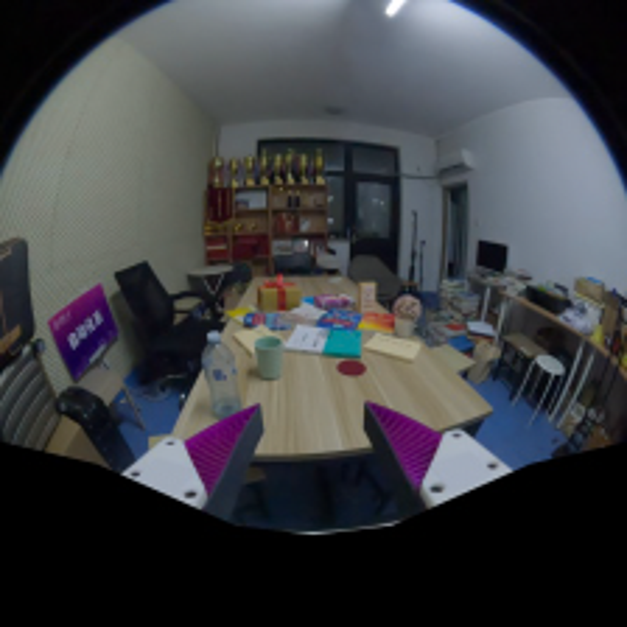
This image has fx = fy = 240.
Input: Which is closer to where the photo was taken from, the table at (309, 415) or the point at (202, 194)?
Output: the table at (309, 415)
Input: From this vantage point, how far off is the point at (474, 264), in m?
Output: 3.02 m
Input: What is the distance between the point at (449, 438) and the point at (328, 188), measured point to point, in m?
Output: 4.11 m
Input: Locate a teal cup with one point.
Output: (270, 356)
